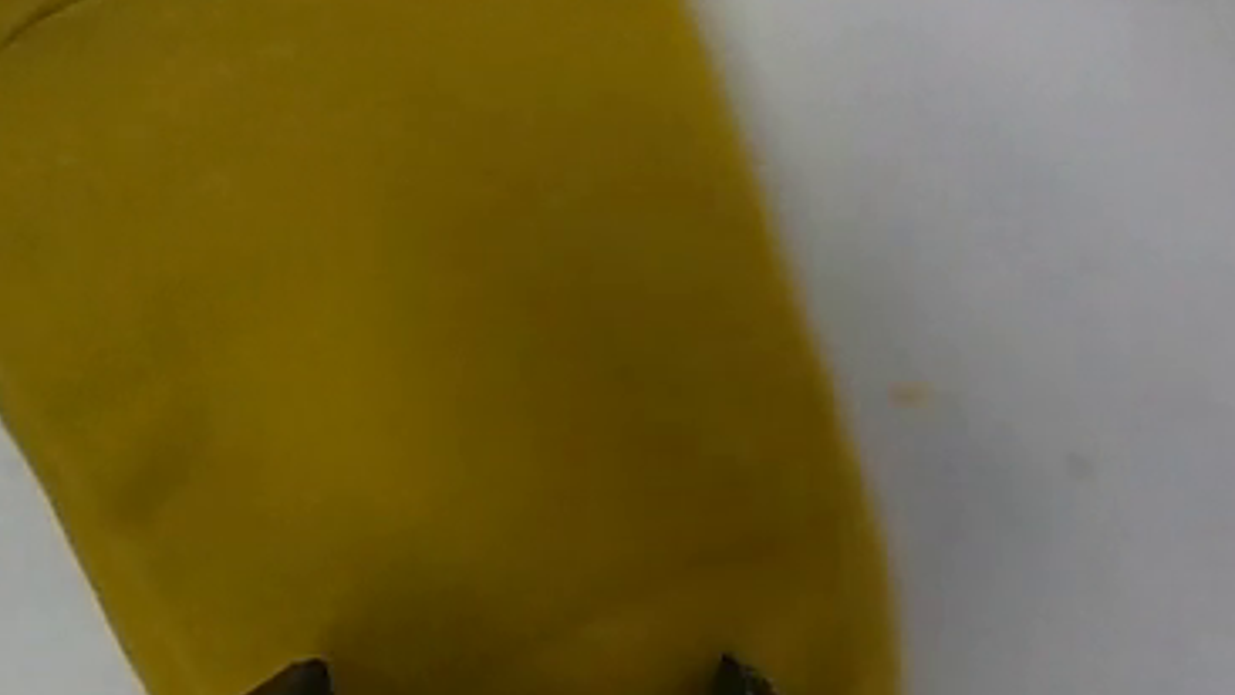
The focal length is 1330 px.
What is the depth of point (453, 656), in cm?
15.2
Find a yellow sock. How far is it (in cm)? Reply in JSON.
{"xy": [271, 86], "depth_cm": 13.1}
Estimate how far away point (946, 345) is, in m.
0.15
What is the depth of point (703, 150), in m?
0.14
